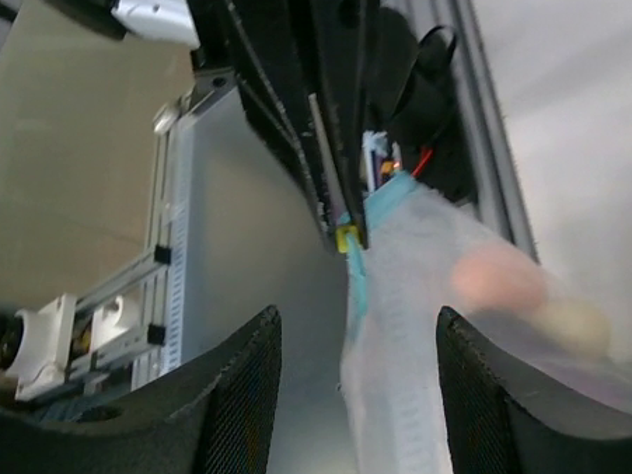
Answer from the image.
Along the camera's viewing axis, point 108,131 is 158 cm out.
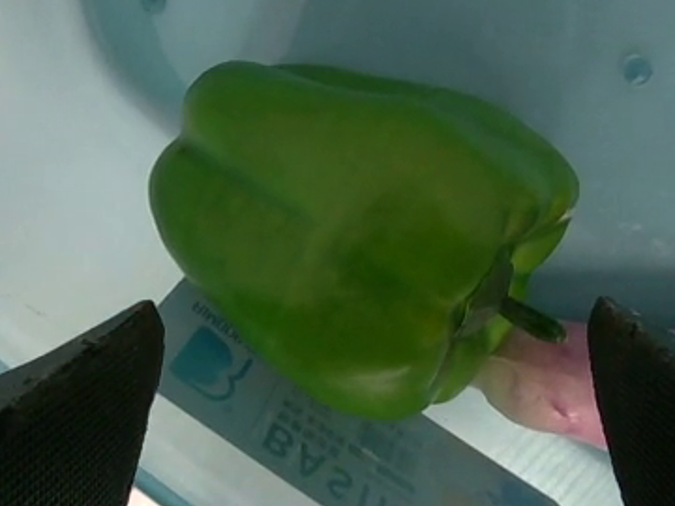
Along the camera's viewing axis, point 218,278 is 16 cm out.
